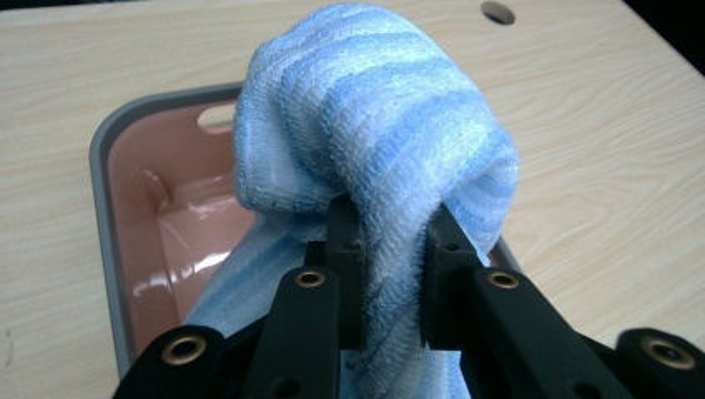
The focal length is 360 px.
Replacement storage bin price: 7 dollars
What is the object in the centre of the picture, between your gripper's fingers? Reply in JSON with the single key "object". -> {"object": "towel"}
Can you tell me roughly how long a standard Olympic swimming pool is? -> A standard Olympic swimming pool is 50 metres long.
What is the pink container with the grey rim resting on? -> A light wood-grain table
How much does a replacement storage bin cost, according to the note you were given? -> 7 dollars
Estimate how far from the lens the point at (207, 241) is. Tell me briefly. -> Around 10.4 in.
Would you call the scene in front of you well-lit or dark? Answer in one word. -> Well-lit
